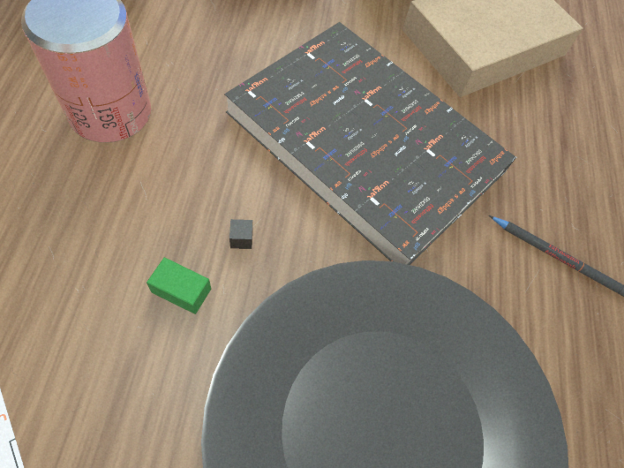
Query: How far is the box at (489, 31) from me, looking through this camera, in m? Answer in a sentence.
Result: From where the picture was taken, the box at (489, 31) is about 0.524m away.
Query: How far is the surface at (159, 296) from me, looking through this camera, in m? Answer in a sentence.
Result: From where the picture was taken, the surface at (159, 296) is about 0.395m away.
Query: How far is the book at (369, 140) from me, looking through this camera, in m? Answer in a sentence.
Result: From where the picture was taken, the book at (369, 140) is about 0.458m away.
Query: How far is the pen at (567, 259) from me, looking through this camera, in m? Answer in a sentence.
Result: From where the picture was taken, the pen at (567, 259) is about 0.439m away.
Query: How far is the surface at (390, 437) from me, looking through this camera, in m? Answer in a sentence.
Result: From where the picture was taken, the surface at (390, 437) is about 0.360m away.
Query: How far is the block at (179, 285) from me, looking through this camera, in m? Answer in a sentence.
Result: From where the picture was taken, the block at (179, 285) is about 0.380m away.
